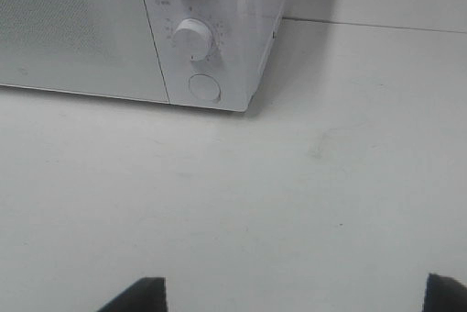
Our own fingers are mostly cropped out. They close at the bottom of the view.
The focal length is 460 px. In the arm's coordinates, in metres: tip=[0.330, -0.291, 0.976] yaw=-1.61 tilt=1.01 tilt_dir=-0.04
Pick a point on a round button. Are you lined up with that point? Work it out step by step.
Round button: at (192, 37)
Spot straight below the gripper: below the image
Gap right in the image ≈ -0.091 m
Gap up in the image ≈ 0.340 m
Image right, in the arm's axes = (cos(yaw), sin(yaw)) = (cos(-1.61), sin(-1.61)) = (-0.039, -0.999)
Image up, in the arm's axes = (-sin(yaw), cos(yaw)) = (0.999, -0.039)
Move = gap right × image right + gap up × image up = -0.091 × (-0.039, -0.999) + 0.340 × (0.999, -0.039) = (0.343, 0.078) m
Target = tip + move = (0.330, -0.291) + (0.343, 0.078) = (0.673, -0.213) m
Length of the move = √(0.343² + 0.078²) = 0.352 m
Lined up (within 0.02 m)? 0.352 ≥ 0.02, so no
